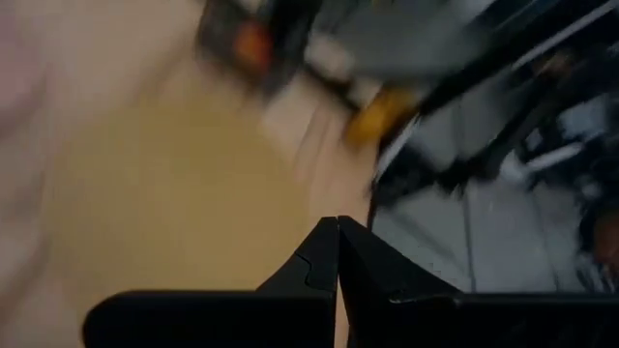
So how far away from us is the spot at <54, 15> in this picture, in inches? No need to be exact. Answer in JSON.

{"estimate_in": 16}

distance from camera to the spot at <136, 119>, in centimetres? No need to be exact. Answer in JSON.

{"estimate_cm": 42}

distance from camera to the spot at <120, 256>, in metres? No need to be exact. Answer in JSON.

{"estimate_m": 0.35}

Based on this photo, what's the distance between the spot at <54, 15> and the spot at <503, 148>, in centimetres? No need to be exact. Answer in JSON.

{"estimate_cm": 90}

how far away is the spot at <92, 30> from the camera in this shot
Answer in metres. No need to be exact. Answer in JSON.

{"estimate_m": 0.42}

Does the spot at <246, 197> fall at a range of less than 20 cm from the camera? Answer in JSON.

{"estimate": false}

